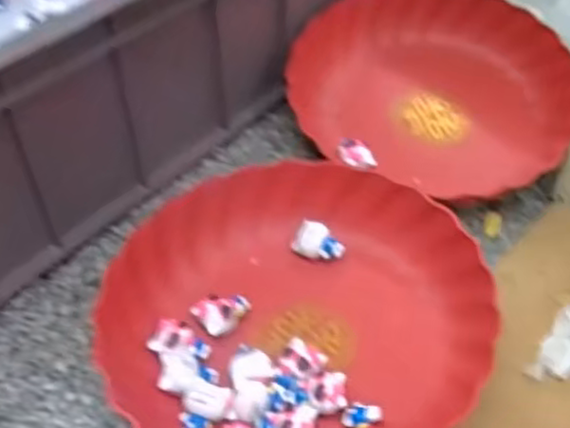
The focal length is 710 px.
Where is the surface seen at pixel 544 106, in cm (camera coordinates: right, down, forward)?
(22.7, -9.4, 59.8)

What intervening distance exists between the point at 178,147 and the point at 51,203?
0.119 m

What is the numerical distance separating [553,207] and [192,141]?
30.0 centimetres

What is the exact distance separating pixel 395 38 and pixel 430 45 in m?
0.033

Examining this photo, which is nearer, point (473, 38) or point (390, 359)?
point (390, 359)

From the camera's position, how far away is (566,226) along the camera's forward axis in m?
0.537

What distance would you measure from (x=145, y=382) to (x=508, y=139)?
37.2 cm

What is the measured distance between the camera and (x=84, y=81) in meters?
0.468

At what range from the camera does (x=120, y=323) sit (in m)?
0.452

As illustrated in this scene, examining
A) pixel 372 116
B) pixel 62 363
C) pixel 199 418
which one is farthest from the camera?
pixel 372 116

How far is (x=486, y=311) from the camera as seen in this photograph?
43.2 centimetres

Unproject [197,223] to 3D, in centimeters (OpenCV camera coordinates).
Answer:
(-6.2, 0.7, 52.0)

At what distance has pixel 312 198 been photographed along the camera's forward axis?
1.751ft

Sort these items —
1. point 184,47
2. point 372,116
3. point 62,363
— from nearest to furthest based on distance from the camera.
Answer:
point 62,363 → point 184,47 → point 372,116

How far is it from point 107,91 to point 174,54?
61 millimetres

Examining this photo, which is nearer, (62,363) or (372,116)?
(62,363)

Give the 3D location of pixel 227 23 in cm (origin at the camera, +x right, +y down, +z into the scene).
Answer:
(-4.3, -14.5, 55.2)

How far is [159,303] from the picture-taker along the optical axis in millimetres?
488

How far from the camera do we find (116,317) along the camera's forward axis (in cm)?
45.2

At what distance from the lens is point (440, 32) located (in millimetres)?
667

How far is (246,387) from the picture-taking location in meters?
0.431

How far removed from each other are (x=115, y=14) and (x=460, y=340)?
0.972 feet

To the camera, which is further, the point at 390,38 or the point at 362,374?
the point at 390,38
